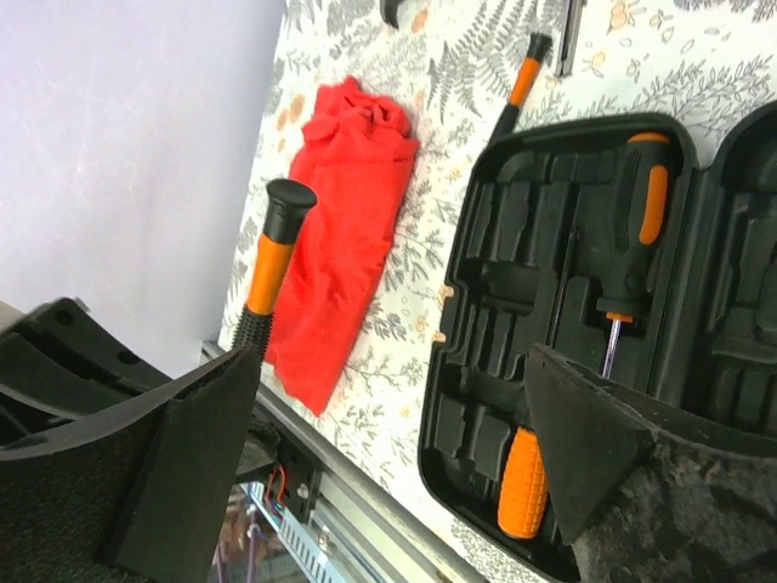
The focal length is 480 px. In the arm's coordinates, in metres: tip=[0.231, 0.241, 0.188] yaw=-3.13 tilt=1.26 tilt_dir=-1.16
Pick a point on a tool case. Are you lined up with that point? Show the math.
Tool case: pixel (699, 352)
Going straight down, the gripper lands at: (622, 371)
Error right in the picture ≈ 0.037 m
Error up in the picture ≈ 0.007 m
Picture right, in the arm's axes = (cos(yaw), sin(yaw)) = (cos(-3.13), sin(-3.13)) = (-1.000, -0.012)
Picture up, in the arm's axes = (-sin(yaw), cos(yaw)) = (0.012, -1.000)
Move = error right × picture right + error up × picture up = 0.037 × (-1.000, -0.012) + 0.007 × (0.012, -1.000) = (-0.037, -0.007) m
New position = tip + move = (0.231, 0.241) + (-0.037, -0.007) = (0.194, 0.234) m
Distance to move = √((-0.037)² + (-0.007)²) = 0.038 m
Lined up (within 0.02 m)? 0.038 ≥ 0.02, so no
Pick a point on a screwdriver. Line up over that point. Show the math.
Screwdriver: pixel (644, 173)
Going straight down, the gripper lands at: (622, 371)
Error right in the picture ≈ 0.025 m
Error up in the picture ≈ 0.098 m
Picture right, in the arm's axes = (cos(yaw), sin(yaw)) = (cos(-3.13), sin(-3.13)) = (-1.000, -0.012)
Picture up, in the arm's axes = (-sin(yaw), cos(yaw)) = (0.012, -1.000)
Move = error right × picture right + error up × picture up = 0.025 × (-1.000, -0.012) + 0.098 × (0.012, -1.000) = (-0.024, -0.098) m
New position = tip + move = (0.231, 0.241) + (-0.024, -0.098) = (0.207, 0.143) m
Distance to move = √((-0.024)² + (-0.098)²) = 0.101 m
Lined up before moving (within 0.02 m)? 0.101 ≥ 0.02, so no
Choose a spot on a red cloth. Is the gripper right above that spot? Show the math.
Red cloth: pixel (355, 158)
Going straight down, the gripper lands at: (622, 371)
Error right in the picture ≈ -0.210 m
Error up in the picture ≈ 0.195 m
Picture right, in the arm's axes = (cos(yaw), sin(yaw)) = (cos(-3.13), sin(-3.13)) = (-1.000, -0.012)
Picture up, in the arm's axes = (-sin(yaw), cos(yaw)) = (0.012, -1.000)
Move = error right × picture right + error up × picture up = -0.210 × (-1.000, -0.012) + 0.195 × (0.012, -1.000) = (0.212, -0.192) m
New position = tip + move = (0.231, 0.241) + (0.212, -0.192) = (0.443, 0.049) m
Distance to move = √(0.212² + (-0.192)²) = 0.286 m
Lined up (within 0.02 m)? 0.286 ≥ 0.02, so no
